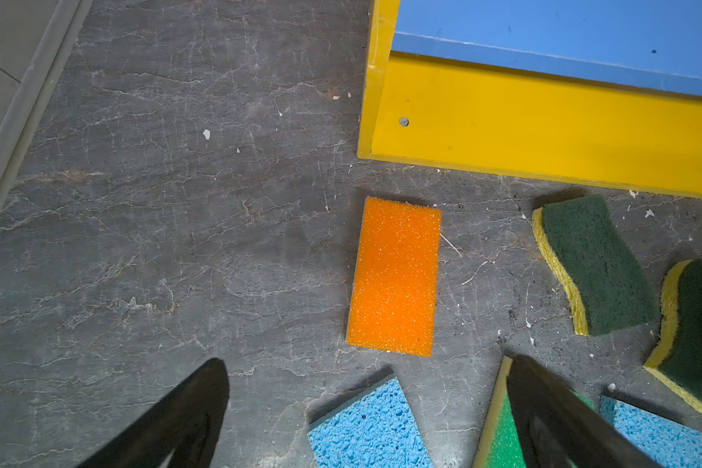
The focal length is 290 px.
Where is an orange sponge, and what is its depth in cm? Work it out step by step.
Pixel: (392, 274)
Edge pixels: (355, 270), (436, 282)
Size in pixels = √((436 - 355)² + (282 - 270)²) = 82 px
Physical size ≈ 6.8 cm
Distance = focal length · physical size / size in pixels = 290 · 6.8 / 82 = 24.0 cm
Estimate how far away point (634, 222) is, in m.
0.299
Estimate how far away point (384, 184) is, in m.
0.285
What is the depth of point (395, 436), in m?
0.218
